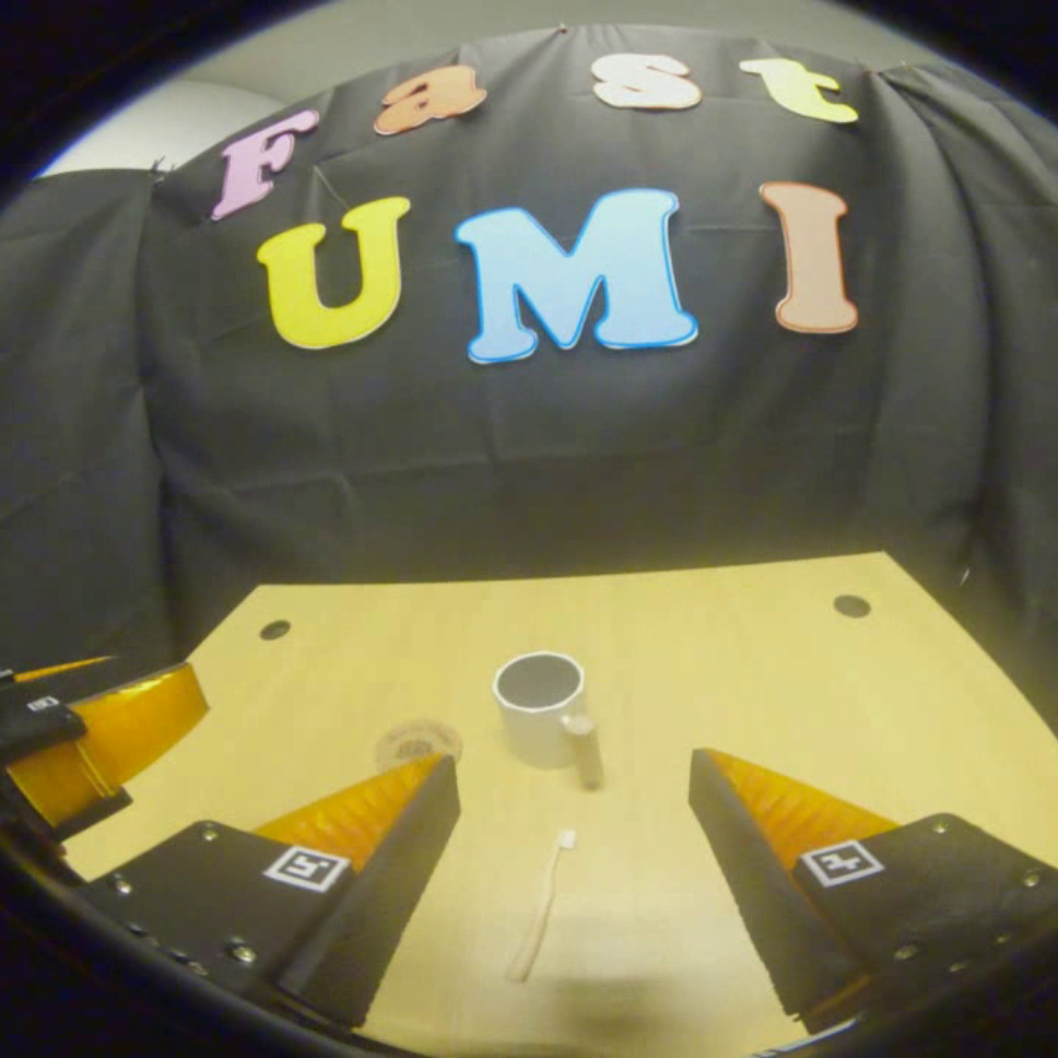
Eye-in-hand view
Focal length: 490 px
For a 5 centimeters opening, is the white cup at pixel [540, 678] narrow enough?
no

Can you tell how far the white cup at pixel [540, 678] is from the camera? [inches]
Roughly 16.3 inches.

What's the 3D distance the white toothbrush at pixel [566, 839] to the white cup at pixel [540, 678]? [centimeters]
The distance is about 16.1 centimeters.

